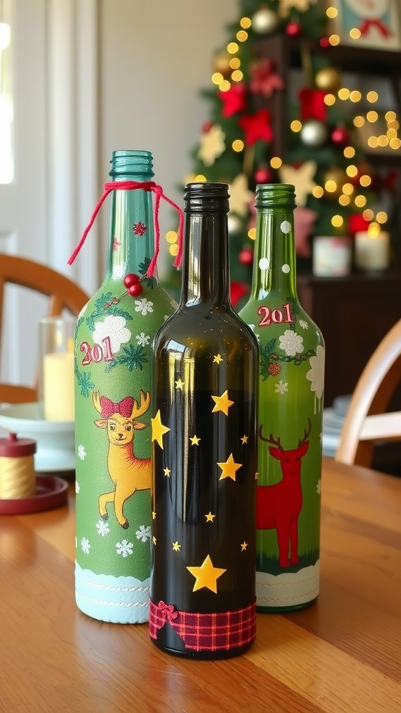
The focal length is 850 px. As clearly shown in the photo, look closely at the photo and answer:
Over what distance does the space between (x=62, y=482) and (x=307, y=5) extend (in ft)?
7.60

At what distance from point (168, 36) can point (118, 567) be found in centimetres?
270

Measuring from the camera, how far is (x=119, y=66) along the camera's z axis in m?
2.87

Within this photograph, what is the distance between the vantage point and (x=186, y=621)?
49cm

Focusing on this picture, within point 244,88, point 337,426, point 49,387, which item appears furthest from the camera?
point 244,88

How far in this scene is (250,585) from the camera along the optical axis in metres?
0.50

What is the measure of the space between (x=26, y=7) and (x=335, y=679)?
8.70 feet

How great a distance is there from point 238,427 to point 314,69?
256cm

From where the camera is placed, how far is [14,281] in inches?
57.8

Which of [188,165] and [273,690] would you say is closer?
[273,690]

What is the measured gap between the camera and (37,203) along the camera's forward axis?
2.83 meters

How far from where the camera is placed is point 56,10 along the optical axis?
8.96 feet

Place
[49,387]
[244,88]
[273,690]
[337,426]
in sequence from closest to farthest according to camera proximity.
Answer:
[273,690] < [49,387] < [337,426] < [244,88]

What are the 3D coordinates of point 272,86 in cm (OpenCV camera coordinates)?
(23, -88, 275)

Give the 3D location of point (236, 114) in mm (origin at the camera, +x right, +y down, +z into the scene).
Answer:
(120, -810, 2836)

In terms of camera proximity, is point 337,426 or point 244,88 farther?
point 244,88

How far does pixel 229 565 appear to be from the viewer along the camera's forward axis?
488mm

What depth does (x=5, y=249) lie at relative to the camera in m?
2.82

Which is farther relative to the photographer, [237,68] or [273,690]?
[237,68]

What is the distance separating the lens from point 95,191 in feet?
9.30

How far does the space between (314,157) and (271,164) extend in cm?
14

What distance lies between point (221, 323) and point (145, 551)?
0.16m

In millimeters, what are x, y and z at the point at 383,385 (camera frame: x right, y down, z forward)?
(239, 38, 1103)
